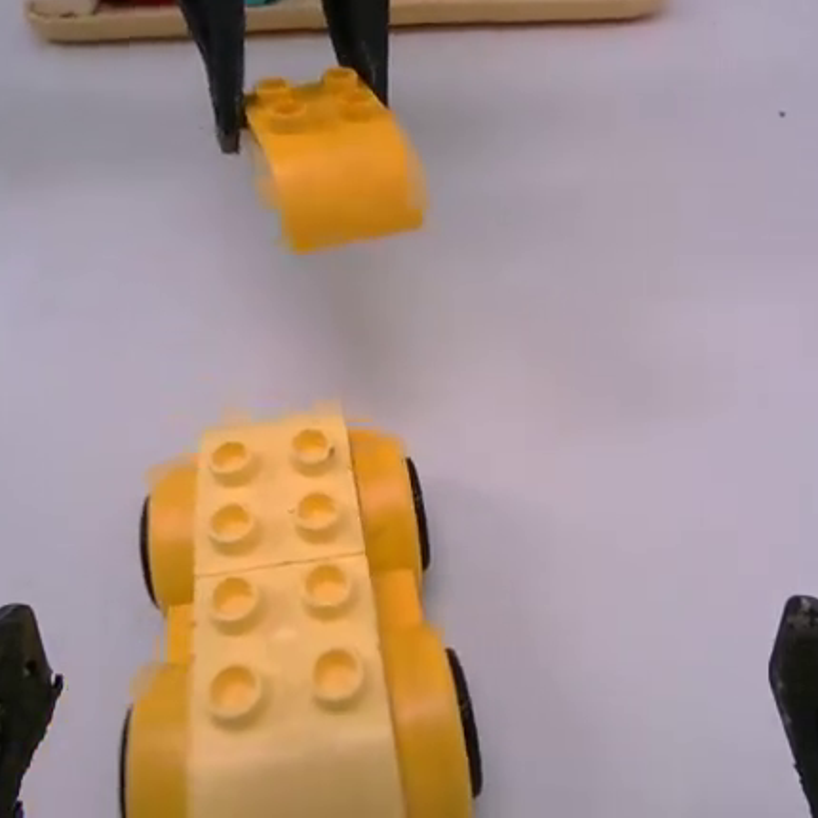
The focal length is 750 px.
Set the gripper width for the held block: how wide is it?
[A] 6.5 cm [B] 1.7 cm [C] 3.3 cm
C
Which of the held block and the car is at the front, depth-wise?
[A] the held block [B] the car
B
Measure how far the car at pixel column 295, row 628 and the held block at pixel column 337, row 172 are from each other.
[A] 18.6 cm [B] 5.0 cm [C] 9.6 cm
C
